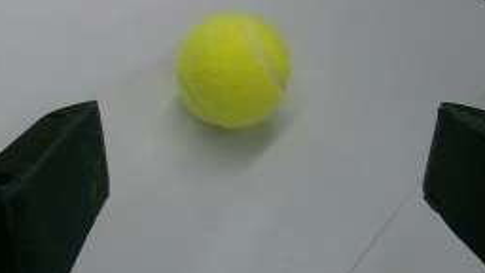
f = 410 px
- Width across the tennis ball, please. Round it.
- 6 cm.
